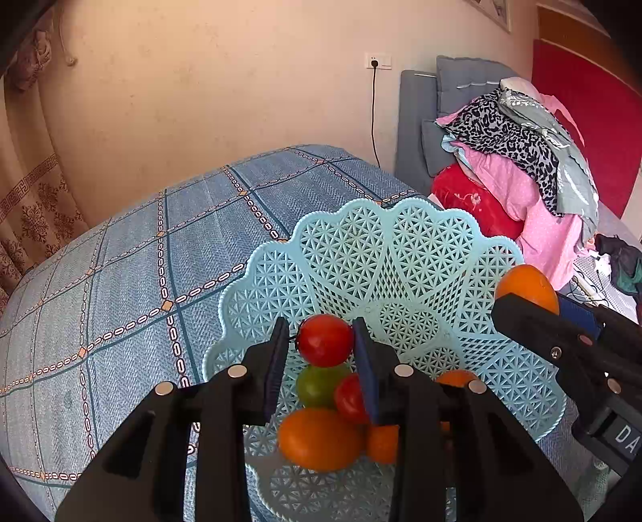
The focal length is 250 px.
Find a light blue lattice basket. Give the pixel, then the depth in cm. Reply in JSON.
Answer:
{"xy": [384, 257], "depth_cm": 19.3}

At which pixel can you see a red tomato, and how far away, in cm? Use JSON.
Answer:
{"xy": [325, 339], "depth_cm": 10.7}

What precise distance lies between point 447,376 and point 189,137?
42.85 inches

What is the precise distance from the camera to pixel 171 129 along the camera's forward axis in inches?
29.64

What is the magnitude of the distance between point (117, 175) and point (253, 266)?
3.412 feet

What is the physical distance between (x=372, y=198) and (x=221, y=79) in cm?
89.9

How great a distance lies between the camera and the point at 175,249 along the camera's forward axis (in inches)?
9.98

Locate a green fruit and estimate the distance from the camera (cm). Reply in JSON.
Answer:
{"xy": [318, 383], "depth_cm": 12.5}

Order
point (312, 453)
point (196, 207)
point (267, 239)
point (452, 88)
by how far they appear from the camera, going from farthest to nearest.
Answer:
point (452, 88), point (196, 207), point (267, 239), point (312, 453)

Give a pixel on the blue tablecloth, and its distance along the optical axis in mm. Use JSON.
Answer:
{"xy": [140, 261], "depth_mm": 243}

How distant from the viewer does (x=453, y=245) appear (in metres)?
0.173

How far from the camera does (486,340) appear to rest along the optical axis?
0.468 feet

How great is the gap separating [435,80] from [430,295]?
1.471 meters

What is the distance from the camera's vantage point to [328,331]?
0.357ft

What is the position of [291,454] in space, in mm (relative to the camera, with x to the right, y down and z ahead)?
(-13, 92, 92)

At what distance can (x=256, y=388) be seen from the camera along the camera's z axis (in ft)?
0.240

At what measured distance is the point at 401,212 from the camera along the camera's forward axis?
7.18 inches

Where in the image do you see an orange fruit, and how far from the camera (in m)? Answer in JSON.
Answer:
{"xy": [318, 437], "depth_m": 0.094}

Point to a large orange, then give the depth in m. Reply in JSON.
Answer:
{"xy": [526, 283], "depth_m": 0.083}

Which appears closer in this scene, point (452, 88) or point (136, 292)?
point (136, 292)

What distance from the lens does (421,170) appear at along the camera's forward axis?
1.285m

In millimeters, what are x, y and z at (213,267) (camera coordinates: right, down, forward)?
(-105, 4, 231)

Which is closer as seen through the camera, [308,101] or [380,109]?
[308,101]
